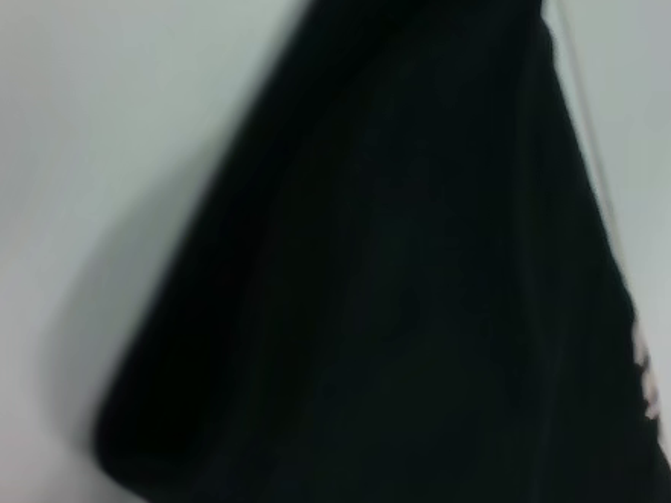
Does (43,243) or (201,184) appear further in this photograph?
(201,184)

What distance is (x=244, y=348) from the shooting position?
7.80 inches

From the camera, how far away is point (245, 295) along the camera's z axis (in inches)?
7.88

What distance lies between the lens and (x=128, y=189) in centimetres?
17.6

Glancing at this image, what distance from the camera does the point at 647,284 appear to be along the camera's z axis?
569 millimetres

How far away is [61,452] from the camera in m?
0.168

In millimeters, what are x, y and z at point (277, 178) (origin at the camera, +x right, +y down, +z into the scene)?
(-13, -17, 211)

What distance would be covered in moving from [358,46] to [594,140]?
23.9 cm

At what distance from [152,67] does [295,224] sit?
0.168 ft

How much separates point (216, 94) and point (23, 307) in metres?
0.066

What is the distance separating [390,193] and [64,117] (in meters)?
0.099

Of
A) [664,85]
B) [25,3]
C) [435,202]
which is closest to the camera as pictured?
[25,3]

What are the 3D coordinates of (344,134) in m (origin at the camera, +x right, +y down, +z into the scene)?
(0.002, -0.028, 0.222)

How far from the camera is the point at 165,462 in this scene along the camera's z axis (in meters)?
0.184

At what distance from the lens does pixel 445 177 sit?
26.2cm

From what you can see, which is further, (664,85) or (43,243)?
(664,85)

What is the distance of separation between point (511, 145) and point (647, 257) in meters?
0.305

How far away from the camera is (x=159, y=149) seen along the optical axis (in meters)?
0.182

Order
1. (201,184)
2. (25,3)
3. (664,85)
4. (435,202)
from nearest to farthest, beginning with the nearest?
(25,3) → (201,184) → (435,202) → (664,85)

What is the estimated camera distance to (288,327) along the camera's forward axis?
8.18 inches

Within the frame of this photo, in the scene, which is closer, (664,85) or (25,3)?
(25,3)

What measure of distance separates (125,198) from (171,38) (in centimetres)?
3.4

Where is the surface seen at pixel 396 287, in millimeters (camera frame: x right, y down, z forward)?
(16, 9, 243)
